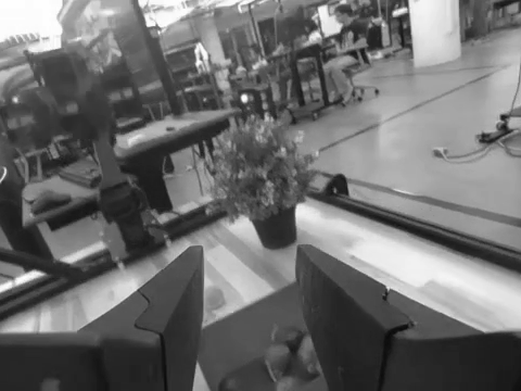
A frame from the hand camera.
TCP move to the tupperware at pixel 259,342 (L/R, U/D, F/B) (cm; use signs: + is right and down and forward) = (3.9, 24.7, 23.0)
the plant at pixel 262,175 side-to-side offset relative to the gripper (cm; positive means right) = 5.5
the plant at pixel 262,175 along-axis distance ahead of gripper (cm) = 40.5
